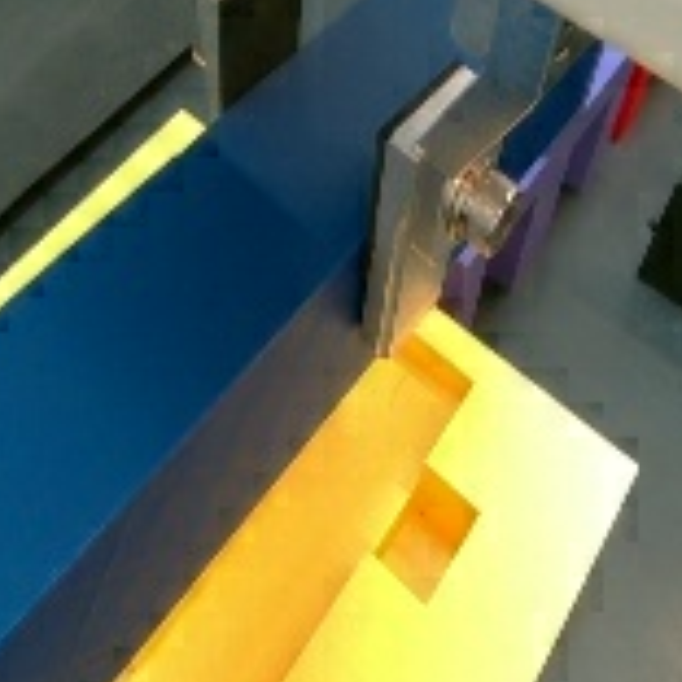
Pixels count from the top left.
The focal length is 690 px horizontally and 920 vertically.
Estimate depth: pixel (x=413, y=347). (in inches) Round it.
About 11 in from the camera.
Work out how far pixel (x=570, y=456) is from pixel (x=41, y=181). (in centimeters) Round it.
Approximately 30 cm.
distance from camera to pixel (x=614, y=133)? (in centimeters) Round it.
I'd say 41 cm.
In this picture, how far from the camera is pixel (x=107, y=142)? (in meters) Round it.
I'd estimate 0.40 m.
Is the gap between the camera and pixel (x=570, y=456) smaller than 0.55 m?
yes
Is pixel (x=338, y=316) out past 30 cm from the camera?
no
